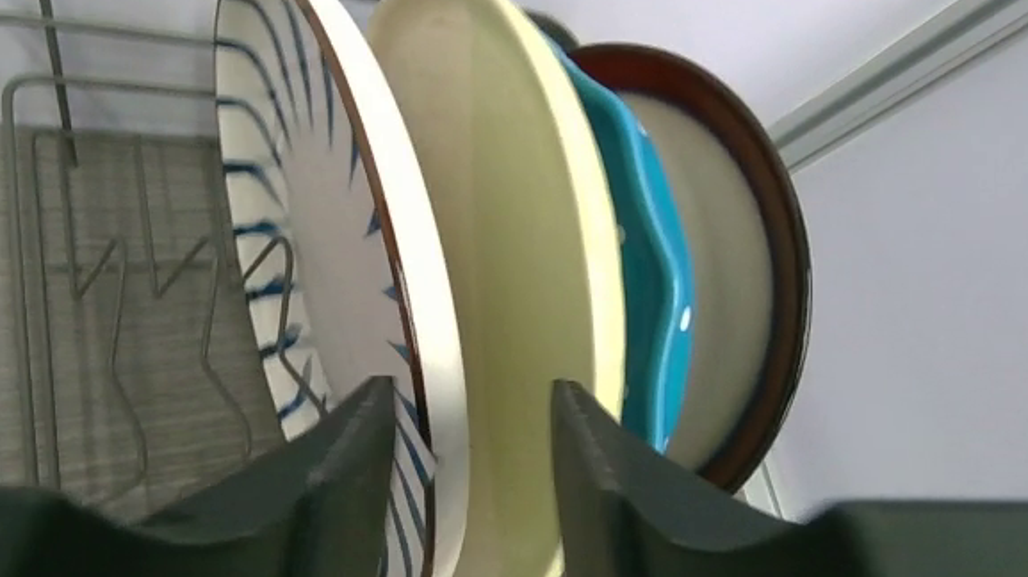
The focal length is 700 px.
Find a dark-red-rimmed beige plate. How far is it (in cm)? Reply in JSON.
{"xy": [733, 189], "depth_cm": 23.8}
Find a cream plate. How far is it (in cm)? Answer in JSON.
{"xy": [483, 91], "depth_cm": 15.8}
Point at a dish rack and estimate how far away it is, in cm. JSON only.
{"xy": [79, 316], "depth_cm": 28.8}
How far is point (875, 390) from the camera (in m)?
0.467
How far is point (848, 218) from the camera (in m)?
0.477
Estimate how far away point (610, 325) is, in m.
0.135
